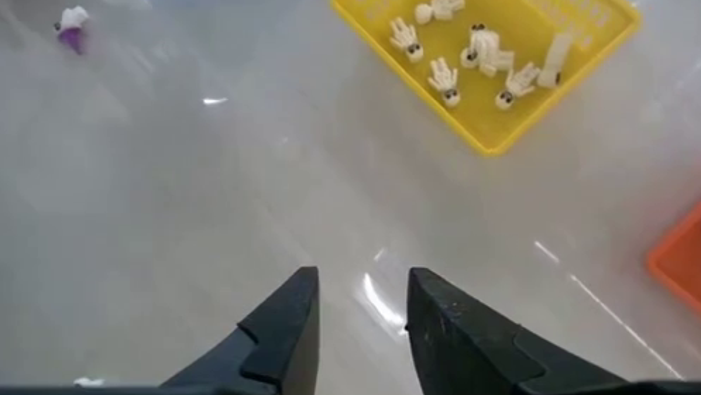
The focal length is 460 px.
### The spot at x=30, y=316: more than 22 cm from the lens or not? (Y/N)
Y

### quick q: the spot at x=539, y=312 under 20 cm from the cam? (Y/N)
N

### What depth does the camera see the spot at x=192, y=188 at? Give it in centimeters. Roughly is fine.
~38 cm

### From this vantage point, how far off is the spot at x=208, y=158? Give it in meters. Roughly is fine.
~0.38 m

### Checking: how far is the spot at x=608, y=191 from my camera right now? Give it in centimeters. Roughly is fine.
~30 cm

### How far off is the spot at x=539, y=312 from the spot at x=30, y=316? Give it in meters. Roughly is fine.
~0.44 m

